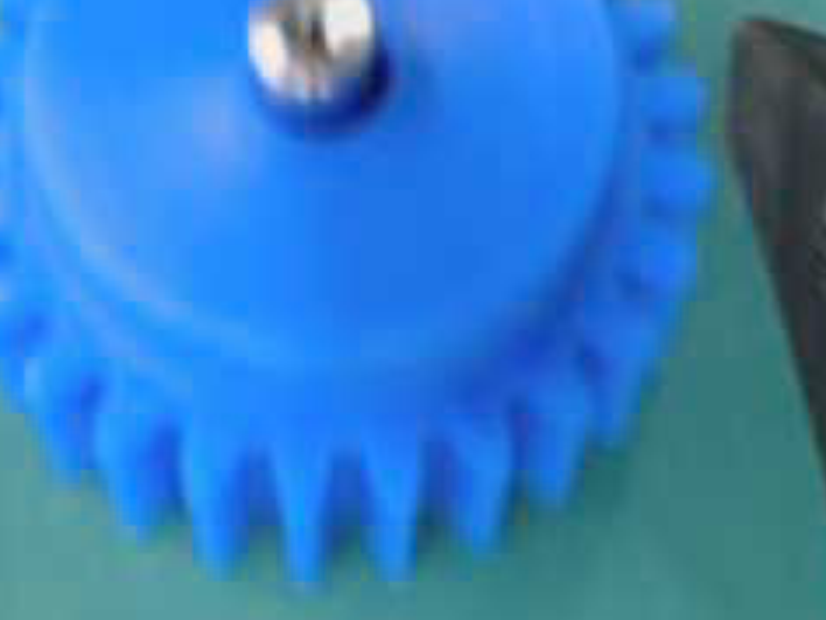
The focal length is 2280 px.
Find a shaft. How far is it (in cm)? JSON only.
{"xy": [316, 33], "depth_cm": 21.6}
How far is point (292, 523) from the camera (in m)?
0.224
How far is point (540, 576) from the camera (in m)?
0.242
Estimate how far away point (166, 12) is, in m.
0.224
